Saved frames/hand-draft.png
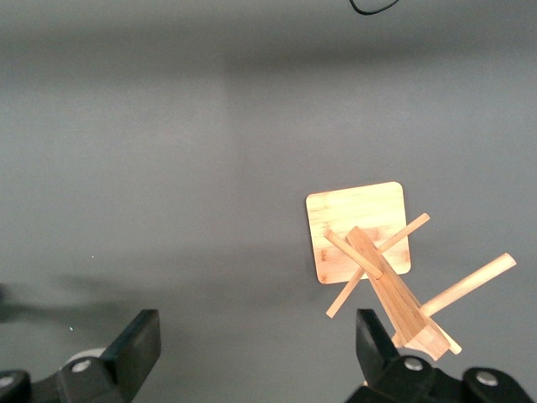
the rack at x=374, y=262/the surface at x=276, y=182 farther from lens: The surface at x=276, y=182
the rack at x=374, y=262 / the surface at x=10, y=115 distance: 0.66 m
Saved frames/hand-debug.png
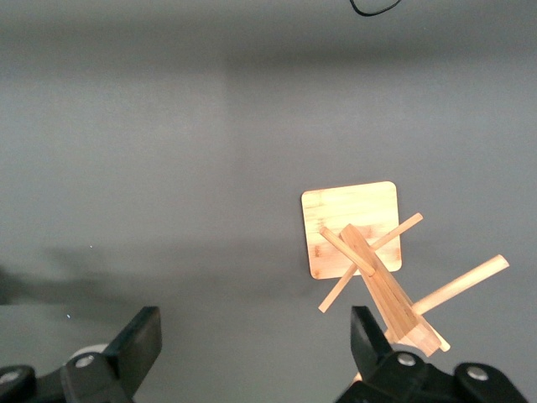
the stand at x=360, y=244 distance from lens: 0.46 m
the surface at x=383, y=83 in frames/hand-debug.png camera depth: 0.54 m
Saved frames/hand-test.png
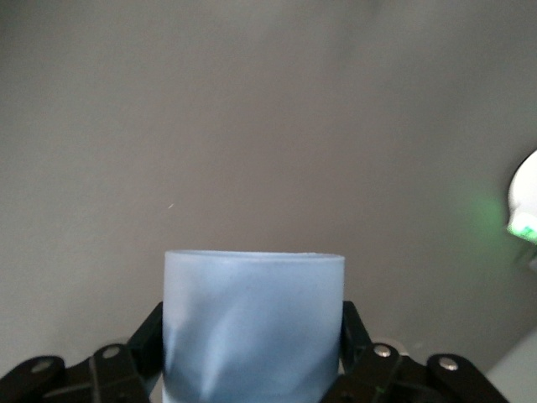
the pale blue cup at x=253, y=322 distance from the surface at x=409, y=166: 0.47 m
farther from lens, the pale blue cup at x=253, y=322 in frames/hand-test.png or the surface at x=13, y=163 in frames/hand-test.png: The surface at x=13, y=163 in frames/hand-test.png
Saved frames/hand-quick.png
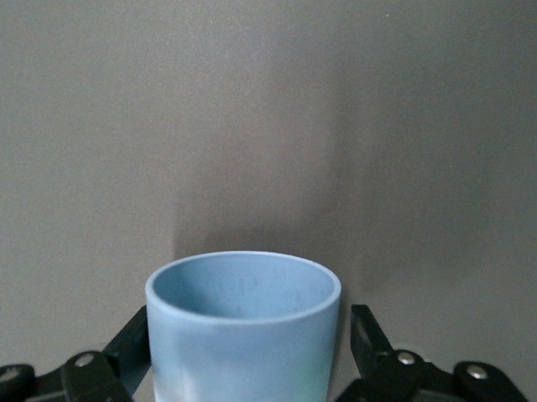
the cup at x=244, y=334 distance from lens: 0.11 m
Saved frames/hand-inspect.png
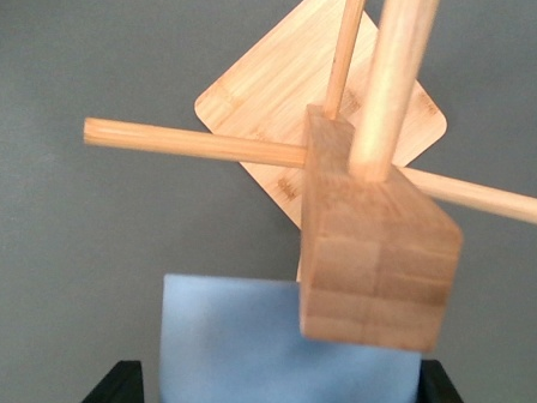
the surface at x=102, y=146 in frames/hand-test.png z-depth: 0.48 m
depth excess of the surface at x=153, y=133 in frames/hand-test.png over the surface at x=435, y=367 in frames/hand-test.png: 0.38 m
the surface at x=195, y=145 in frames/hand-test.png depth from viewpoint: 0.49 m
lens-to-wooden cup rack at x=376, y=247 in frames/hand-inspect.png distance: 0.08 m
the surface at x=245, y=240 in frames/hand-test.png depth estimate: 0.53 m
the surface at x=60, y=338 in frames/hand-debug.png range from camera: 0.65 m
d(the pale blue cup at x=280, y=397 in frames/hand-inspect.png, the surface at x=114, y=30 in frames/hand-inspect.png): 0.37 m
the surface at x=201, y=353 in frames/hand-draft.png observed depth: 0.64 m
